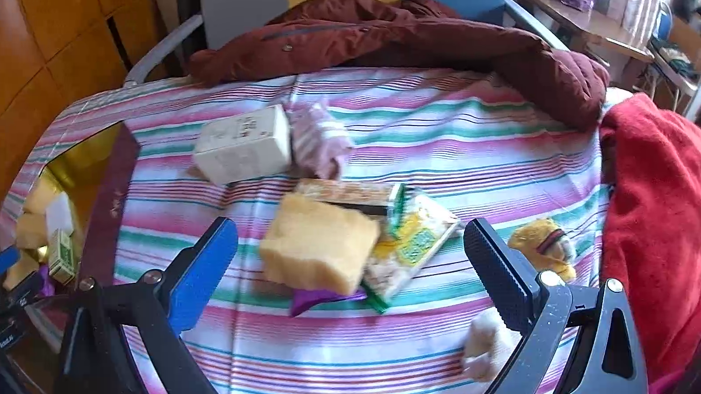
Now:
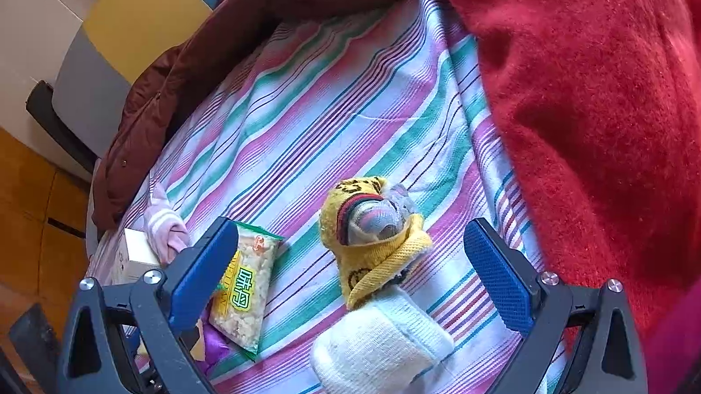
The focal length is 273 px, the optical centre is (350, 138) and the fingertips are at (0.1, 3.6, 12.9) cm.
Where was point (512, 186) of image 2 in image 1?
[601, 276]
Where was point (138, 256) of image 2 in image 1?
[279, 140]
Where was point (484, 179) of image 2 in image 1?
[592, 265]
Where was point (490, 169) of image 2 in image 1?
[596, 261]
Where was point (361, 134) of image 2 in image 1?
[534, 196]
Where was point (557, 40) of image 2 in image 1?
[654, 219]
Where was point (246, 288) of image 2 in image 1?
[422, 247]
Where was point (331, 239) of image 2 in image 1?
[531, 247]
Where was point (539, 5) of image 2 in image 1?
[655, 197]
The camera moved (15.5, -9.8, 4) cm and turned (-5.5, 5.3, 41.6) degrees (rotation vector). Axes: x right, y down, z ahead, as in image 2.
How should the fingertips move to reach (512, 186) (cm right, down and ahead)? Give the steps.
Match in image 1: (601, 276)
Lens distortion: too large to triangulate
Depth by eye: about 13.8 cm
Right of the camera: about 9.5 cm
Down from the camera: about 2.8 cm
Offset = (right, down, depth) - fingertips = (9.5, 2.8, 13.8) - (0.1, 3.6, 12.9) = (9.4, -0.8, 0.9) cm
Between the fingers? no
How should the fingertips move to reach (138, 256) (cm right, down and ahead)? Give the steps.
Match in image 1: (279, 140)
Lens distortion: too large to triangulate
Depth by eye: about 21.2 cm
Right of the camera: about -23.5 cm
Down from the camera: about 13.0 cm
Offset = (right, down, depth) - fingertips = (-23.5, 13.0, 21.2) - (0.1, 3.6, 12.9) = (-23.6, 9.4, 8.3) cm
Between the fingers? no
